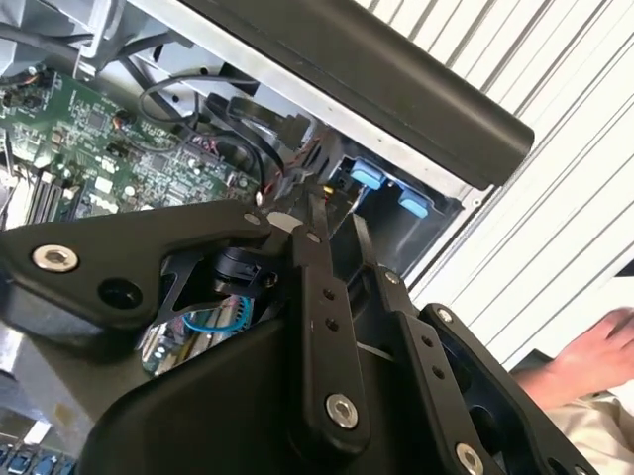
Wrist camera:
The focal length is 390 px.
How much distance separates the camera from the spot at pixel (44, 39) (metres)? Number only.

0.196

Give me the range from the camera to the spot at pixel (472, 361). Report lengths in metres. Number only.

0.103

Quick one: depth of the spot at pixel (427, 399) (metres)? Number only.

0.076

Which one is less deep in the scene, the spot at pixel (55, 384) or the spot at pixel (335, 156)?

spot at pixel (55, 384)

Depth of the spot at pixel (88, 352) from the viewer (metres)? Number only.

0.066

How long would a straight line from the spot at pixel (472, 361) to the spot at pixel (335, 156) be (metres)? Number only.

0.140

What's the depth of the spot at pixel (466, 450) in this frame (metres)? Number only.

0.068

